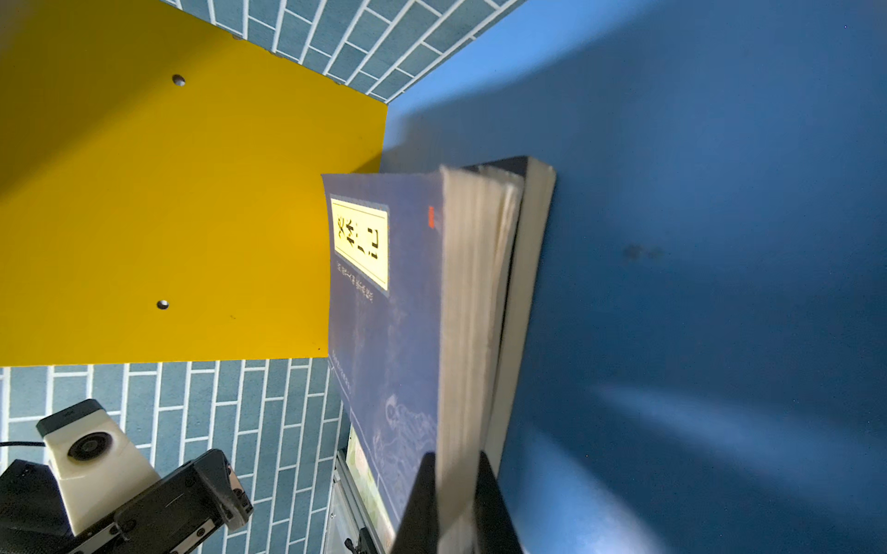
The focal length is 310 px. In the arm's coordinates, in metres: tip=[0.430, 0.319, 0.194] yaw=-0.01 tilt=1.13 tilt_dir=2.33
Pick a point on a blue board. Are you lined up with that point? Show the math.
Blue board: at (719, 241)
Spot straight below the gripper: (529, 451)
Offset right in the picture ≈ 0.065 m
Offset up in the picture ≈ 0.055 m
Picture right, in the arm's axes = (cos(yaw), sin(yaw)) = (cos(-0.01), sin(-0.01)) = (1.000, -0.010)
Picture up, in the arm's axes = (-sin(yaw), cos(yaw)) = (0.010, 1.000)
Move = offset right × picture right + offset up × picture up = 0.065 × (1.000, -0.010) + 0.055 × (0.010, 1.000) = (0.066, 0.054) m
Target = tip + move = (0.430, 0.319) + (0.066, 0.054) = (0.496, 0.373) m
Distance to move = √(0.066² + 0.054²) = 0.085 m
Lined up (within 0.02 m)? 0.085 ≥ 0.02, so no
